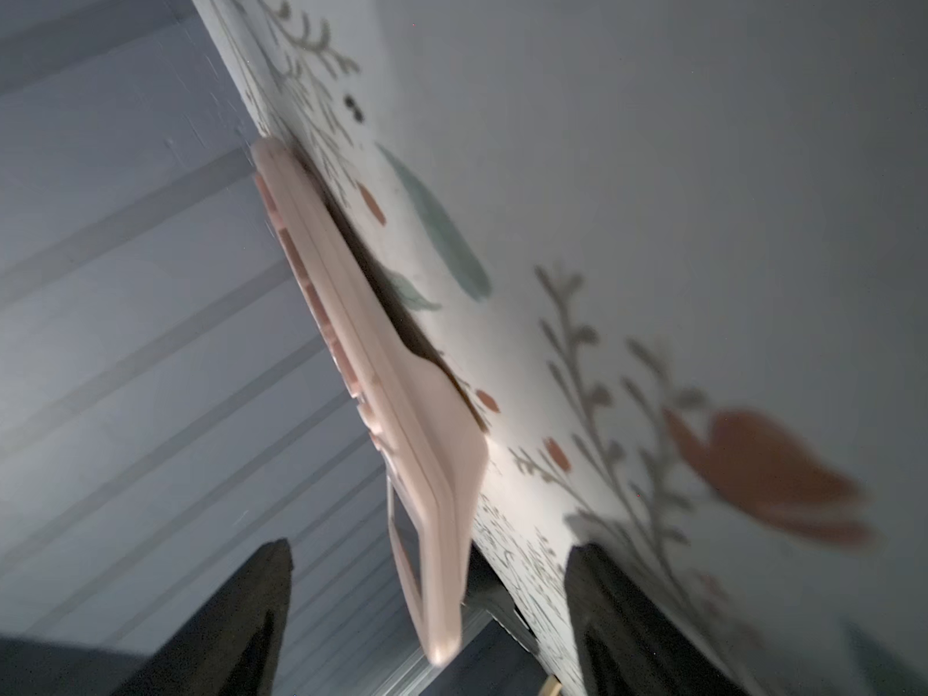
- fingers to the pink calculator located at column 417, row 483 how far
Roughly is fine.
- 2 cm from the fingertips.
